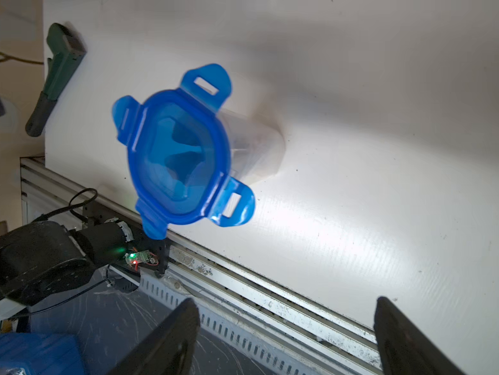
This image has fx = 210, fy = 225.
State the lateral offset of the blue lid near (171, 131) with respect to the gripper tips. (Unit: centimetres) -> 7.9cm to the left.
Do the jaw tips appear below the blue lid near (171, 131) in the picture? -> Yes.
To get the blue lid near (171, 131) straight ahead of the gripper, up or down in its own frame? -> Up.
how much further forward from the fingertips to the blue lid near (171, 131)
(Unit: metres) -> 0.087m.
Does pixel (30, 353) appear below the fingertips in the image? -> Yes.
